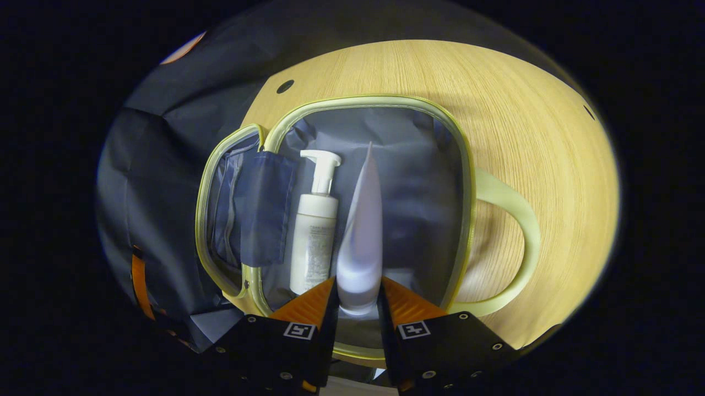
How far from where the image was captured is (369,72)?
9.08 inches

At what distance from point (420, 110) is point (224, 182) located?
0.365 meters

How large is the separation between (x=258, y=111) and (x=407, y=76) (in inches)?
14.45

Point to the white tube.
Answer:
[361, 231]

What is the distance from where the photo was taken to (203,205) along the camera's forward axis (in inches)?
10.47

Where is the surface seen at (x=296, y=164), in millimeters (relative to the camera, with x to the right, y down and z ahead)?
(-75, -58, 218)

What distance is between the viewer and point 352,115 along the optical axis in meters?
0.178

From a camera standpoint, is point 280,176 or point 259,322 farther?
point 280,176

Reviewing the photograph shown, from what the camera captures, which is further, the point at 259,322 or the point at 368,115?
the point at 368,115

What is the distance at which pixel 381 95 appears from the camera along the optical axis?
14.4 cm

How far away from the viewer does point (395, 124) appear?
0.549ft

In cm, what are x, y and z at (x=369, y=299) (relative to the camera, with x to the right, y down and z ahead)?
(1.1, 7.8, 10.8)

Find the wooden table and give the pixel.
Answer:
[540, 126]

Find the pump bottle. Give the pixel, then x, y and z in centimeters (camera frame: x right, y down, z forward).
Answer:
(315,231), at (-4.0, 3.4, 18.2)

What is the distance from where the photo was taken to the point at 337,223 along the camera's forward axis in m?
0.208

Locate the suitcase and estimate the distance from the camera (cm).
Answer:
(468, 164), 10.9 cm

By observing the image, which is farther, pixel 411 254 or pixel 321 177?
pixel 321 177

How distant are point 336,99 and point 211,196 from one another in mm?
322

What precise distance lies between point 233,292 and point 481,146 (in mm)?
410

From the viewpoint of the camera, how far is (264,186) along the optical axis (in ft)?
0.611

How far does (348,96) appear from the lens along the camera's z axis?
0.158m
